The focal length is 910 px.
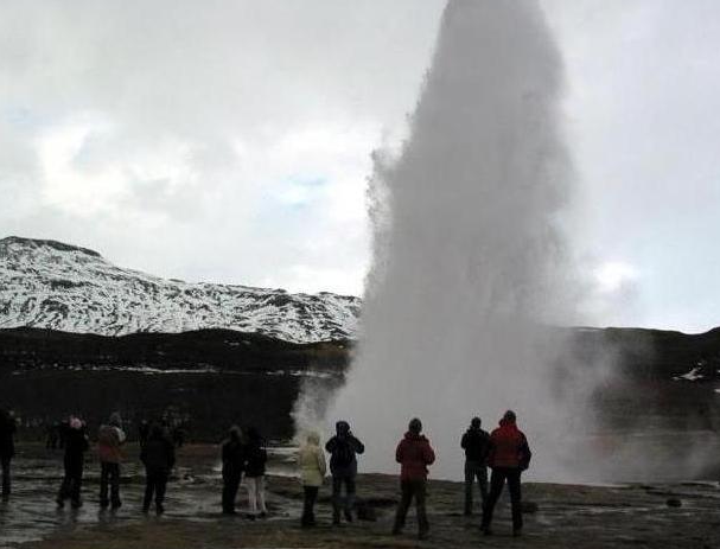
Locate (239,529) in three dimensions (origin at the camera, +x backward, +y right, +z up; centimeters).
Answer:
(-1444, -190, -400)

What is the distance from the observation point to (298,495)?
20.6 m

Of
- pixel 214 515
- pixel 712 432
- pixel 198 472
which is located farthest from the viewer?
pixel 712 432

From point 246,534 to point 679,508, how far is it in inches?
420

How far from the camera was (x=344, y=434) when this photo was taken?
14726 millimetres

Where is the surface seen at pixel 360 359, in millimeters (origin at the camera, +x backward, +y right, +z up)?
(-33599, -4, -3123)

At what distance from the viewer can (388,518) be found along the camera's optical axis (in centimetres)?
1675

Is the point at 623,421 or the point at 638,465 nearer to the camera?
the point at 638,465

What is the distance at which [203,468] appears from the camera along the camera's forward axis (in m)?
28.5

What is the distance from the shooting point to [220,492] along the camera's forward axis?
21144mm

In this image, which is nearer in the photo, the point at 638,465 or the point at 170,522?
the point at 170,522

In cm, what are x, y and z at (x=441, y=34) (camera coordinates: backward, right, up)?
(-3924, 354, 1036)

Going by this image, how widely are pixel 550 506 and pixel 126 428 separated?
39764 millimetres

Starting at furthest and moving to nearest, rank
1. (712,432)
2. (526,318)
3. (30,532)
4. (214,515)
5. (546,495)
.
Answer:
(712,432) > (526,318) > (546,495) > (214,515) > (30,532)

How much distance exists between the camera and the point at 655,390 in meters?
76.1

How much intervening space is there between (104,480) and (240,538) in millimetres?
4649

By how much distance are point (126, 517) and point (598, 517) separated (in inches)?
342

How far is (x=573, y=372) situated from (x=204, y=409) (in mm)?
41991

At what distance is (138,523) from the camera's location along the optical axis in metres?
14.8

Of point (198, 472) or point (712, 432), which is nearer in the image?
point (198, 472)

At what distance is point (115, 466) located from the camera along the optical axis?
55.9ft

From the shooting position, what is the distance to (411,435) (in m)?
13.8

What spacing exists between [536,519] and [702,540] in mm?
2919
